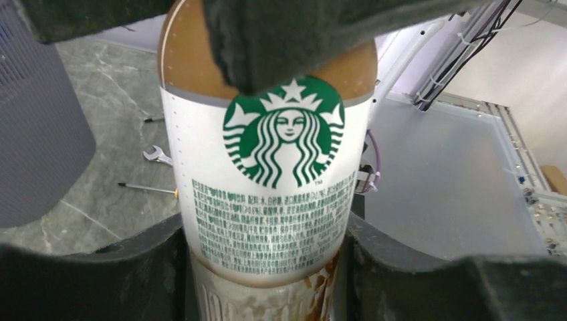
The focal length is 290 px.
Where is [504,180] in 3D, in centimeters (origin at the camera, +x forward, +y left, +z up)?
(65.4, -50.8, -4.2)

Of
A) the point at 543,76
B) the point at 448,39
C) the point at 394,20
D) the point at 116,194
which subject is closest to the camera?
the point at 394,20

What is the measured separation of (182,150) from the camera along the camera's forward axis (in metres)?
0.071

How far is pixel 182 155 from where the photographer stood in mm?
72

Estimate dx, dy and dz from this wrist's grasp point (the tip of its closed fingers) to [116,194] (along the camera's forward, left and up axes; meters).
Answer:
(0.322, 0.268, -0.035)

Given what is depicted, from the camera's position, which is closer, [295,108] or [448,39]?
[295,108]

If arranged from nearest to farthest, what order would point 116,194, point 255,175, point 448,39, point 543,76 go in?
point 255,175 < point 116,194 < point 448,39 < point 543,76

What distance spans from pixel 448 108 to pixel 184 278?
0.846m

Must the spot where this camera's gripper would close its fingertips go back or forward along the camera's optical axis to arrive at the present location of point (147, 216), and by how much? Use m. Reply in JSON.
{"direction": "forward", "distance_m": 0.312}

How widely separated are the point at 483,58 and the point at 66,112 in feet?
3.052

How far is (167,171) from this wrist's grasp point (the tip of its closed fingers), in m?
0.415

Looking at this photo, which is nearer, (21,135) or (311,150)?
(311,150)

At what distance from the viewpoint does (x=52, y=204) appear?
1.433 ft

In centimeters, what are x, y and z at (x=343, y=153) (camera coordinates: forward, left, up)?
(7.2, -1.5, 0.2)

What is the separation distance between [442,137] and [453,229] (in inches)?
9.68

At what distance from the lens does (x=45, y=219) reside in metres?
0.430

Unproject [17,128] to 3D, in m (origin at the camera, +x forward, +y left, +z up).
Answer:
(0.328, 0.306, 0.039)

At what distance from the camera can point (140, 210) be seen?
0.464 meters

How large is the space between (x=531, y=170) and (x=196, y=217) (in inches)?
34.58

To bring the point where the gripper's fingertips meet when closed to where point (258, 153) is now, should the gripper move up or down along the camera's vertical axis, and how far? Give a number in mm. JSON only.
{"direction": "up", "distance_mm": 19}

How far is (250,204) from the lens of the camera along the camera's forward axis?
0.070 meters

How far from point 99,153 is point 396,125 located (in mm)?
629

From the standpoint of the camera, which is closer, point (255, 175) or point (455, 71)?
point (255, 175)

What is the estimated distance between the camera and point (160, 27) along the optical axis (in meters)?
0.687

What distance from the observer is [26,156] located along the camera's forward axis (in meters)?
0.357

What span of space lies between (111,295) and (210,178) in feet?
0.100

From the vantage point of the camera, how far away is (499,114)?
79.9 cm
